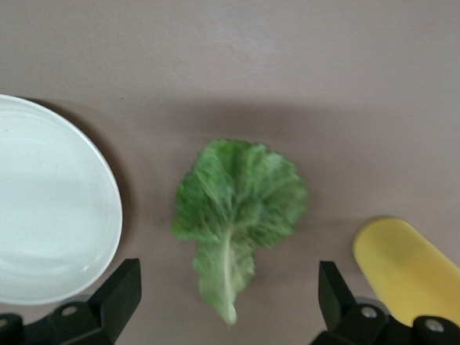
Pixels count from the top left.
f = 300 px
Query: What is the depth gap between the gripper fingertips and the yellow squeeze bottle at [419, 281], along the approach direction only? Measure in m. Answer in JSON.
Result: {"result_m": 0.04}
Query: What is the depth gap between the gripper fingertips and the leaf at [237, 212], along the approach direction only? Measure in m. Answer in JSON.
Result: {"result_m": 0.11}
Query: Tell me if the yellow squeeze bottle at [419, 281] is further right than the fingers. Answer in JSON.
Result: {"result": true}
